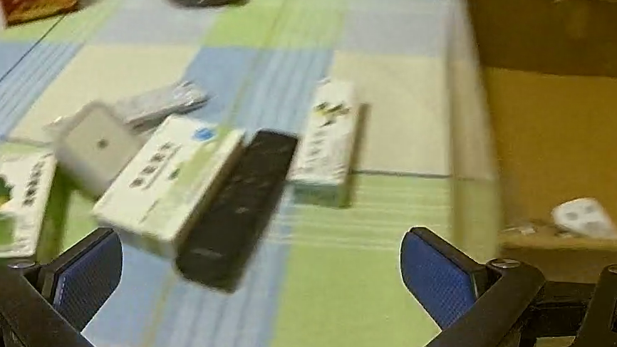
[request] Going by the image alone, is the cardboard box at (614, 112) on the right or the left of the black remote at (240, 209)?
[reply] right
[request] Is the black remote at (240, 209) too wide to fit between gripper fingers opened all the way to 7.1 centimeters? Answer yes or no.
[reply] No.
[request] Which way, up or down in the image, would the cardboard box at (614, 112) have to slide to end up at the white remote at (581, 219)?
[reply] down
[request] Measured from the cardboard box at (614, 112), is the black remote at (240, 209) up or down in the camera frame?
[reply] down
